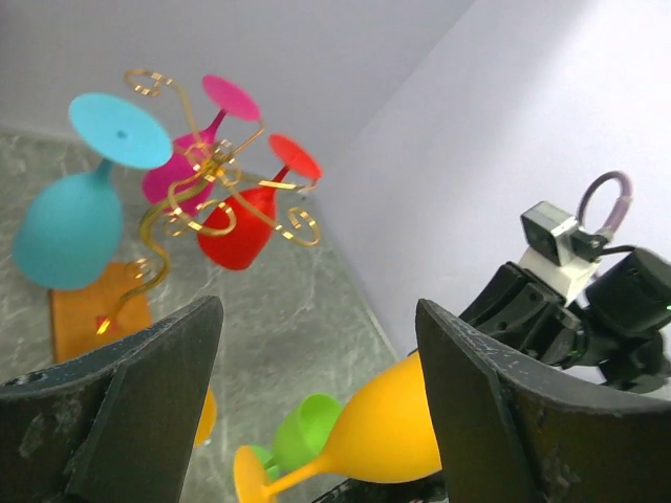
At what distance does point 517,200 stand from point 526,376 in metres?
0.851

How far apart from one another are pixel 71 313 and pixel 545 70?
3.064 feet

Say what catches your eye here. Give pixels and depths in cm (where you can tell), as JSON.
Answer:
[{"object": "rack", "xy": [210, 179], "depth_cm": 39.8}, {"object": "held glass", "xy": [398, 430]}]

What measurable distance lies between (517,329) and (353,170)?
0.850m

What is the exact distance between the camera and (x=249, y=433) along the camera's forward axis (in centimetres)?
60.2

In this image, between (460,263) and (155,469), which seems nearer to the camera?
(155,469)

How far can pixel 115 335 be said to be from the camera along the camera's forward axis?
0.545 meters

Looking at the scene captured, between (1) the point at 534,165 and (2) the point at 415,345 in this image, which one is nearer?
(1) the point at 534,165

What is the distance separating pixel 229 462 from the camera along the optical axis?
556 millimetres

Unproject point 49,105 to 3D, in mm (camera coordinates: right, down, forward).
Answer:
(-479, -251, 683)

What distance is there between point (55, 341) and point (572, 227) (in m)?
0.571

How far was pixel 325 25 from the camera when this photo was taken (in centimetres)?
79.1

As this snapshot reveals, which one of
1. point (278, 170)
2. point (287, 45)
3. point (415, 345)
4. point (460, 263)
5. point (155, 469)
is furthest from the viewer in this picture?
point (278, 170)

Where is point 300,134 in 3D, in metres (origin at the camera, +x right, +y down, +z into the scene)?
(-0.085, -0.297, 1.019)

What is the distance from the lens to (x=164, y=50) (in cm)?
69.2

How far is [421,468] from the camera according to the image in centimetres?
27.7

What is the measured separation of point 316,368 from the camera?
2.538 feet

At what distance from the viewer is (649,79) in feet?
2.356
